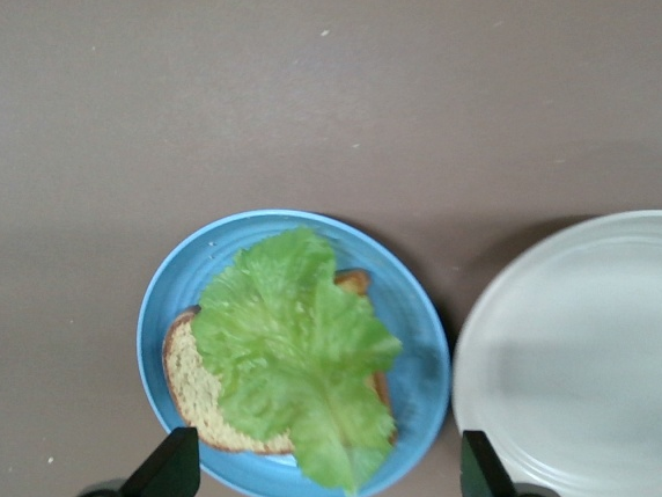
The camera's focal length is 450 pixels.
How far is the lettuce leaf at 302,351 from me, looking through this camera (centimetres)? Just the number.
25.2
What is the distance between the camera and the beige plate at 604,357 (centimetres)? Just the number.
26.1
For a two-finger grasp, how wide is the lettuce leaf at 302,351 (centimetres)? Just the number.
10.3
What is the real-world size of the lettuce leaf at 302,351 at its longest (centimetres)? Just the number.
15.4
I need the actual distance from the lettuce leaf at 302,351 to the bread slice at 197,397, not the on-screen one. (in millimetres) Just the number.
79
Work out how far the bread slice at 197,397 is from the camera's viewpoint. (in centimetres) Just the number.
27.5
